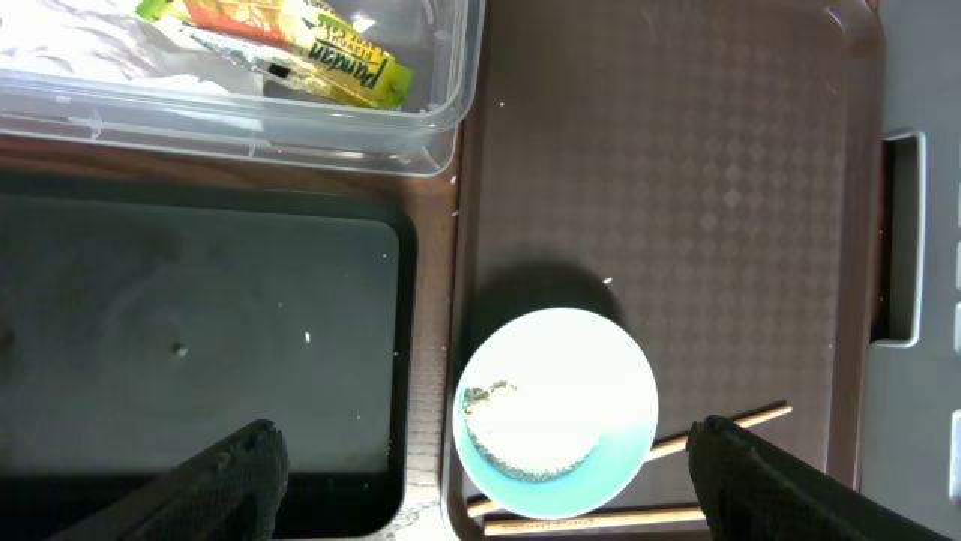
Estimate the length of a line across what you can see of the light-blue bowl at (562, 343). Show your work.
Actual span ~ 12.0 cm
Edge pixels: (454, 414), (656, 414)
Span in the image = 656 - 454 = 202 px
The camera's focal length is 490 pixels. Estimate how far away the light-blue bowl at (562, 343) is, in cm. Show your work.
Distance = focal length * actual span / span in the image = 490 * 12.0 / 202 = 29.1 cm
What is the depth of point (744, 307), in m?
0.346
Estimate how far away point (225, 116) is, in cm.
23.4
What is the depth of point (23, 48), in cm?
23.6
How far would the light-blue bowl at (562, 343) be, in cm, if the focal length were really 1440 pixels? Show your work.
Distance = focal length * actual span / span in the image = 1440 * 12.0 / 202 = 85.5 cm
